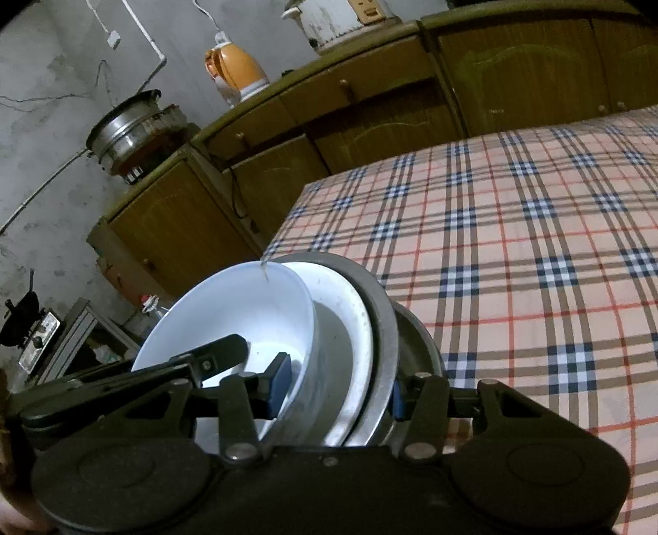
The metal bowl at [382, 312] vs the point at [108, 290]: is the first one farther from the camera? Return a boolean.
false
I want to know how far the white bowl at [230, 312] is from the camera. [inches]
6.9 inches or so.
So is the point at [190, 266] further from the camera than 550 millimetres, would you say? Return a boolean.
true
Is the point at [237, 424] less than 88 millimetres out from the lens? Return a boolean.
true
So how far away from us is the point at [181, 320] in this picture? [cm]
17.3 centimetres, roughly.
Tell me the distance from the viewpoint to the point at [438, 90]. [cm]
I'd say 54.3 centimetres.
